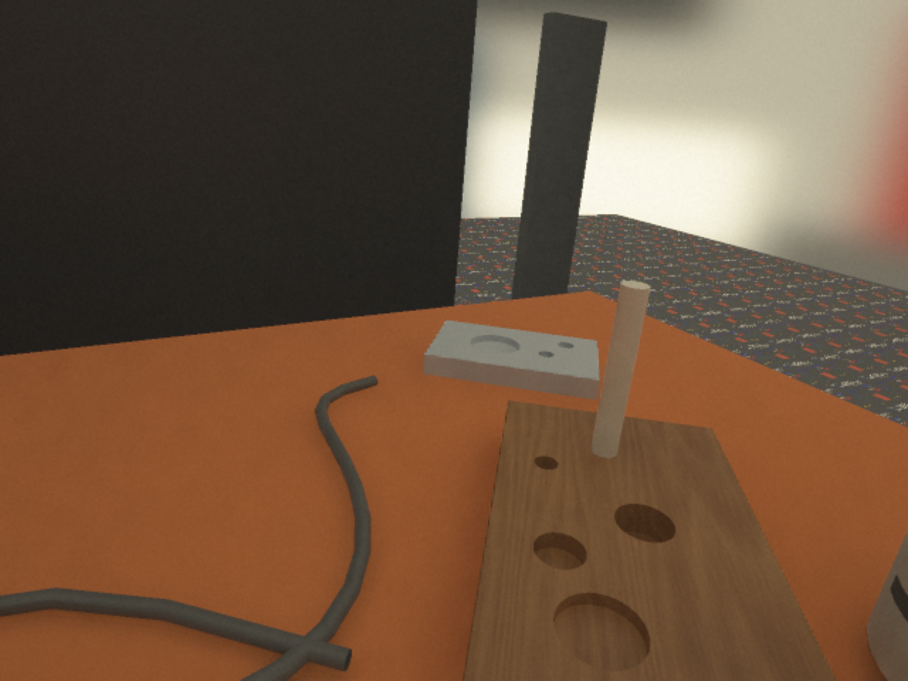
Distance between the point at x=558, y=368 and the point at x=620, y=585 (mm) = 168
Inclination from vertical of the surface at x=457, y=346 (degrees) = 90
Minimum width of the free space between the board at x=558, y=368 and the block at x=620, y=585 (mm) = 54
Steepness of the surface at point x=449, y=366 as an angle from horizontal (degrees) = 90
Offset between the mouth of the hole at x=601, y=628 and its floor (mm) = 4
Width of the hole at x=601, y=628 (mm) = 25
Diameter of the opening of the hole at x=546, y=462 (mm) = 9
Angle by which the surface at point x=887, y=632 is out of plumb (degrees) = 0
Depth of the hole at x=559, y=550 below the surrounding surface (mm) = 6
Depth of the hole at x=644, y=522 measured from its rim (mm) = 12
